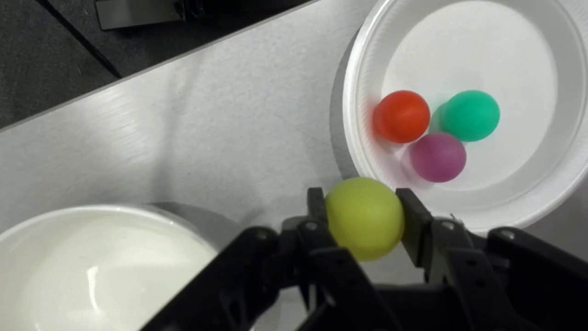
**Does a 0.02 metres opening suffice to grasp the red ball at (402, 116) across its width? Return JSON.**
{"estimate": false}

**Determine whether the yellow ball at (365, 225) or the purple ball at (438, 157) is closer to the camera. Return JSON.**
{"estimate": "yellow ball"}

**In terms of distance to the camera, which is greater: the red ball at (402, 116) or the white plate? Return JSON.**
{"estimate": "white plate"}

